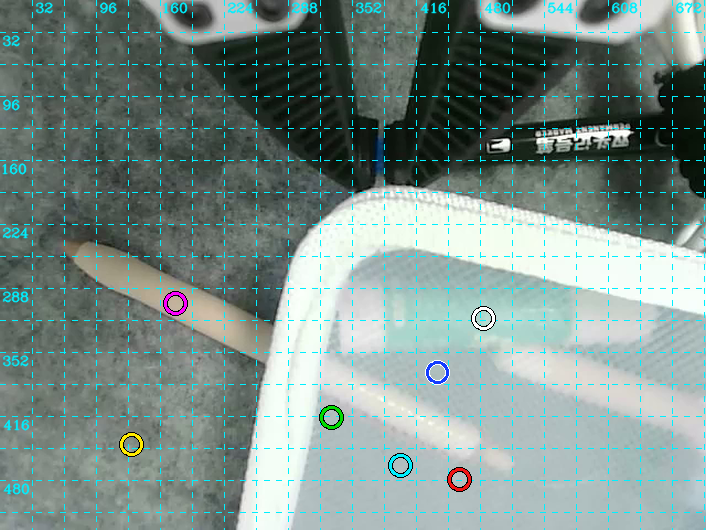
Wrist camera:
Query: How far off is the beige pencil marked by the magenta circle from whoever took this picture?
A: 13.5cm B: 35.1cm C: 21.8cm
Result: A
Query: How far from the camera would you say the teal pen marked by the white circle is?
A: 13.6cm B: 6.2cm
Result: A
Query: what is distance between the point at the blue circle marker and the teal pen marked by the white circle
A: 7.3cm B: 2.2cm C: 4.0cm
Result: B
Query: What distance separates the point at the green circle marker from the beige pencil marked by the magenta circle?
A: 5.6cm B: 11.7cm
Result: A
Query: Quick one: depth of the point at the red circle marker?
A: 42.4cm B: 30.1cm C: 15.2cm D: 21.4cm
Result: C
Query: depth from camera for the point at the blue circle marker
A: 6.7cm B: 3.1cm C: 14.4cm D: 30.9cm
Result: C
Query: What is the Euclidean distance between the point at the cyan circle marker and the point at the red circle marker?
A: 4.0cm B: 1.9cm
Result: B
